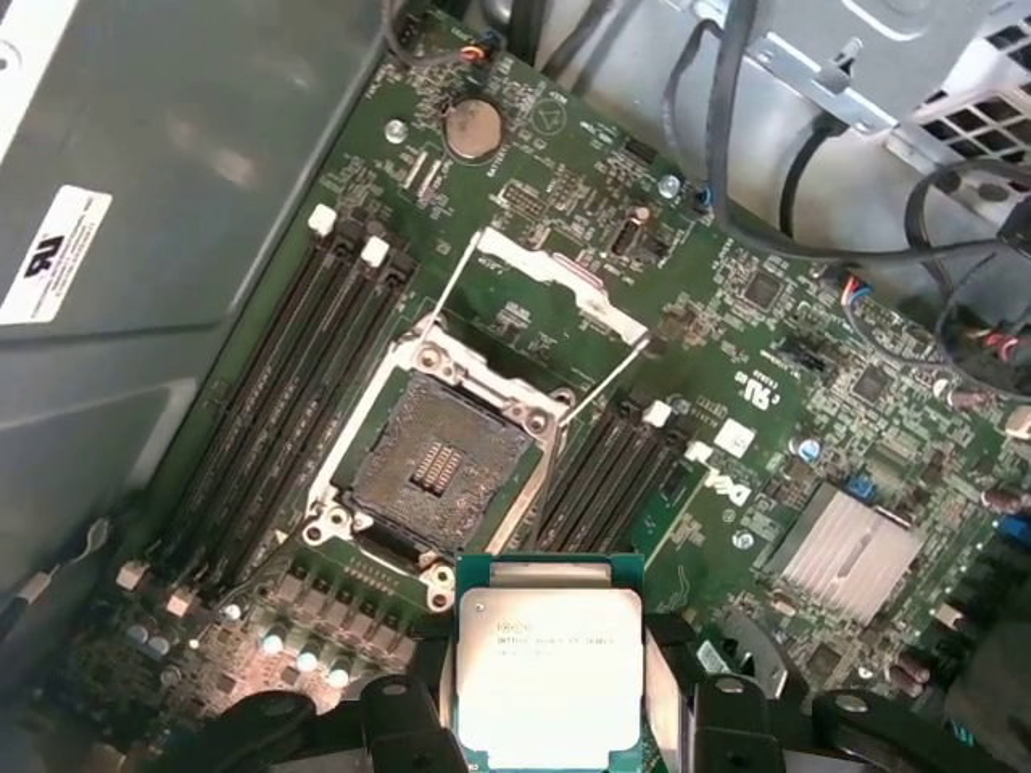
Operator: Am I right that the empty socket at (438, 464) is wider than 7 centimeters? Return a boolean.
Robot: False
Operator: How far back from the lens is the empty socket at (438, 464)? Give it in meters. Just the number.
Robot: 0.245
